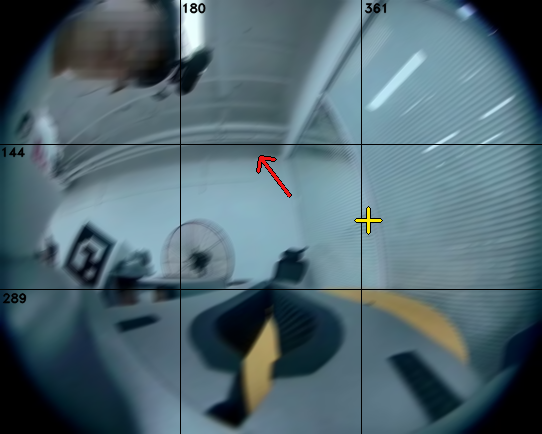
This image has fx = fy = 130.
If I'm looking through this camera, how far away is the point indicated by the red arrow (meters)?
2.15
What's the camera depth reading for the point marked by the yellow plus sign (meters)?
0.73
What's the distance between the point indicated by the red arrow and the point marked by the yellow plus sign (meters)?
1.98
